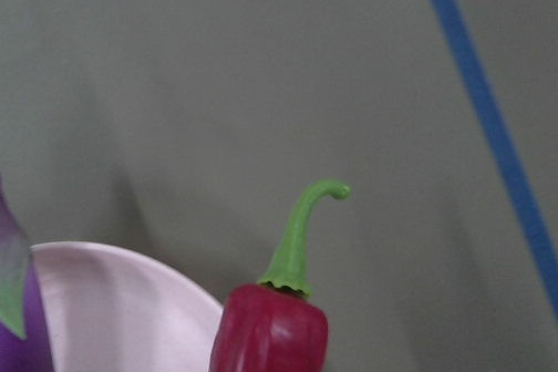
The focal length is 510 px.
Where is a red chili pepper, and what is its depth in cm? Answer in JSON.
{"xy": [269, 349], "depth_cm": 13.0}
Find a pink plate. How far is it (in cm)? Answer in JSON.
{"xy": [134, 324], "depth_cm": 24.2}
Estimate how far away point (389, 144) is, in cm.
23.0
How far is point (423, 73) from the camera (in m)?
0.227
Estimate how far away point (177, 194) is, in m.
0.252
